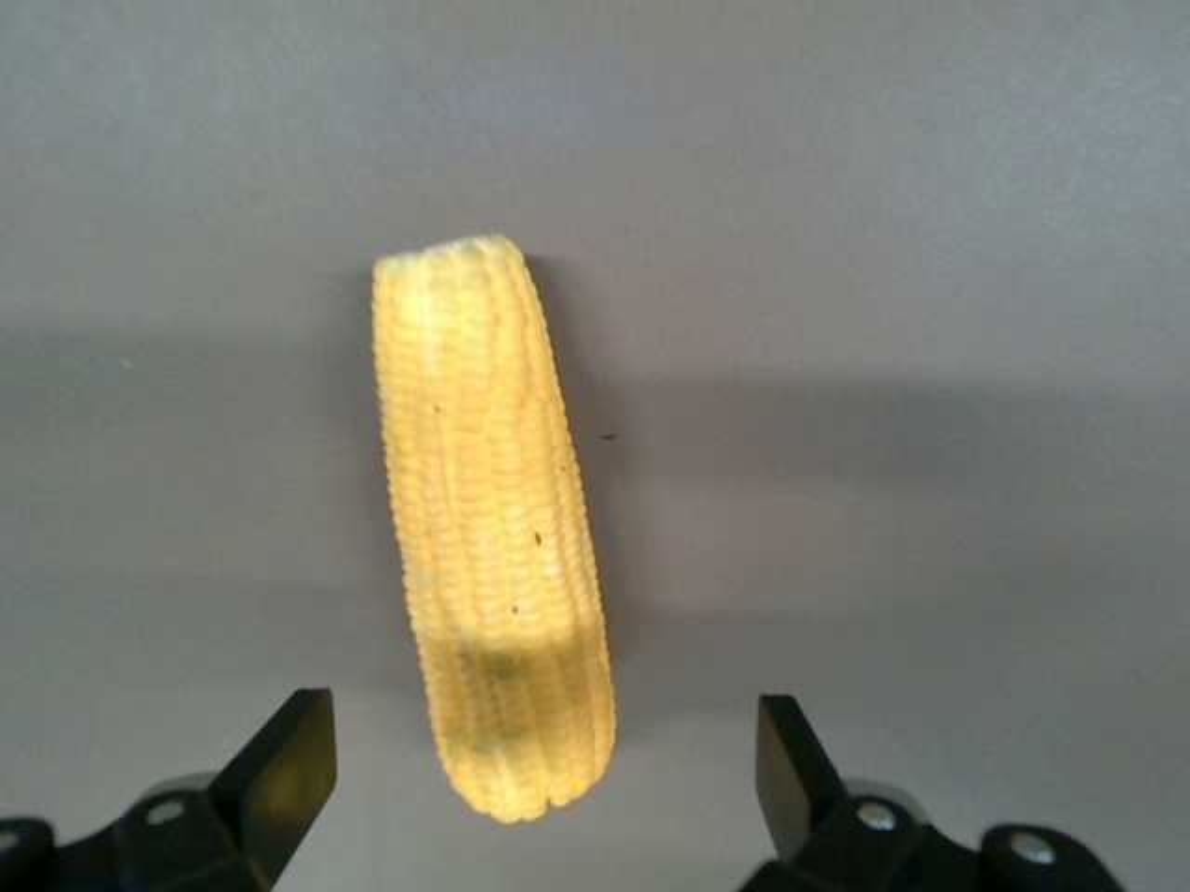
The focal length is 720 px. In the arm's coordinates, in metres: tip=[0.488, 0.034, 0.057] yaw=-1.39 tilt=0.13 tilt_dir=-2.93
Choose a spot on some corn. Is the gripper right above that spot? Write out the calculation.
Corn: at (486, 487)
Where the gripper would land: (555, 674)
Error right in the picture ≈ -0.014 m
Error up in the picture ≈ 0.049 m
Picture right, in the arm's axes = (cos(yaw), sin(yaw)) = (cos(-1.39), sin(-1.39)) = (0.180, -0.984)
Picture up, in the arm's axes = (-sin(yaw), cos(yaw)) = (0.984, 0.180)
Move = error right × picture right + error up × picture up = -0.014 × (0.180, -0.984) + 0.049 × (0.984, 0.180) = (0.046, 0.023) m
Target = tip + move = (0.488, 0.034) + (0.046, 0.023) = (0.534, 0.057) m
Distance to move = √(0.046² + 0.023²) = 0.051 m
Lined up (within 0.02 m)? 0.051 ≥ 0.02, so no
